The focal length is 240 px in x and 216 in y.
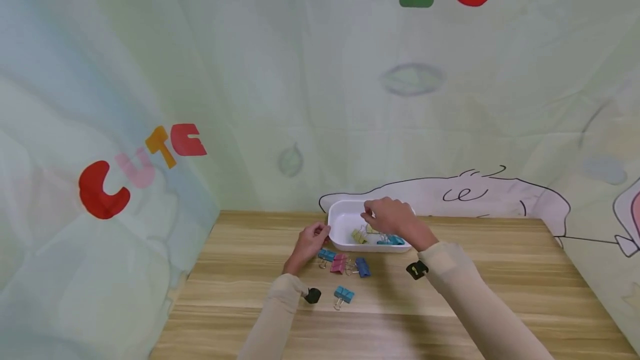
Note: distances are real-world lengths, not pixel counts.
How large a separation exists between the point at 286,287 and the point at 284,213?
12.01 inches

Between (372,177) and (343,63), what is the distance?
1.072 ft

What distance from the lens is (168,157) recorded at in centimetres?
52.9

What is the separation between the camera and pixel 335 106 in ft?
1.63

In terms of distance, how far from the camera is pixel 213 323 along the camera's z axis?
0.53 metres

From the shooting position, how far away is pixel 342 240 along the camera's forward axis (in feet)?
2.29

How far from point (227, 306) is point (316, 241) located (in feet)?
0.90

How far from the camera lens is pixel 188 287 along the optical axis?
1.973 ft

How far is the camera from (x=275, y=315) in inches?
17.37

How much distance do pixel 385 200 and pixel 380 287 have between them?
0.26 m

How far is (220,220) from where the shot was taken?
738 mm

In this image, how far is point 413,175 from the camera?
25.30 inches

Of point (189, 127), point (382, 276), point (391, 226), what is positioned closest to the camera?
point (391, 226)

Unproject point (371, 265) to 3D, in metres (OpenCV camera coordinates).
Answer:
(0.109, 0.248, 0.640)

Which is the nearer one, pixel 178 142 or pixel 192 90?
pixel 192 90

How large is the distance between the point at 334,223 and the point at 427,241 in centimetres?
32.1

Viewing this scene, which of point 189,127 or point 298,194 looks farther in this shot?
point 298,194

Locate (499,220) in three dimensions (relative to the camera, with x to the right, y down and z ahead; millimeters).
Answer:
(510, 135, 734)

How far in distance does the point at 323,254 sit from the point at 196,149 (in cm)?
43.0

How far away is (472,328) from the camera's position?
0.37m

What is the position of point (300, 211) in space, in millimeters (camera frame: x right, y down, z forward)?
(-92, 107, 753)

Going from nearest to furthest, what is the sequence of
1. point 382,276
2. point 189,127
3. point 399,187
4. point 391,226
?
point 391,226
point 189,127
point 382,276
point 399,187
